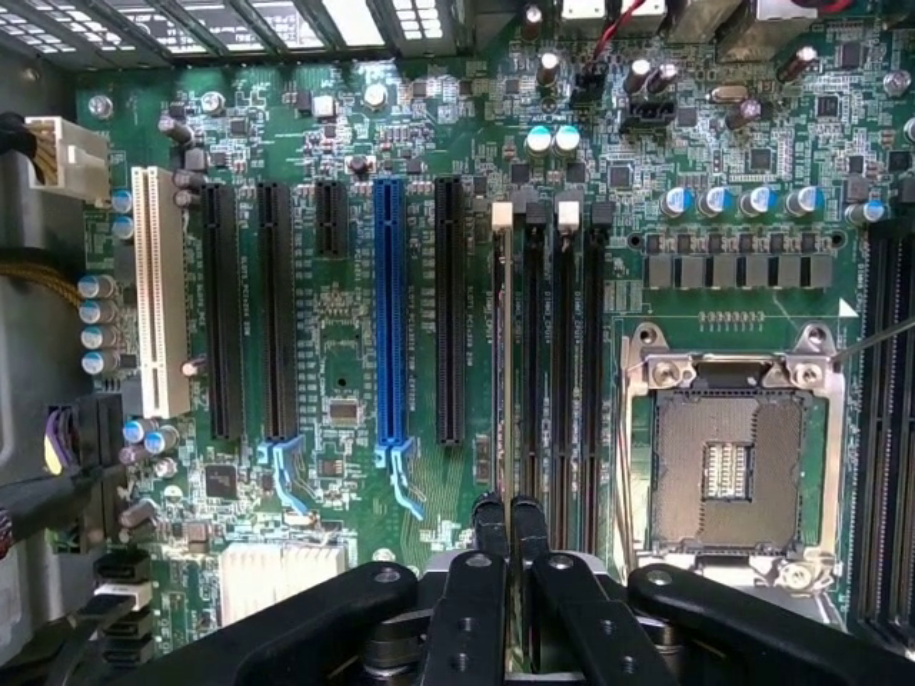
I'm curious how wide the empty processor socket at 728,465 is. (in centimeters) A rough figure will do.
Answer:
5 cm
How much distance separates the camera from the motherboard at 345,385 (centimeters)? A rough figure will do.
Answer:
20 cm
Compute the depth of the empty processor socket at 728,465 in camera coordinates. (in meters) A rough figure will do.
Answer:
0.19 m
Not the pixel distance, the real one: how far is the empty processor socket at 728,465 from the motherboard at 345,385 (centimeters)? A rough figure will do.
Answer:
14 cm
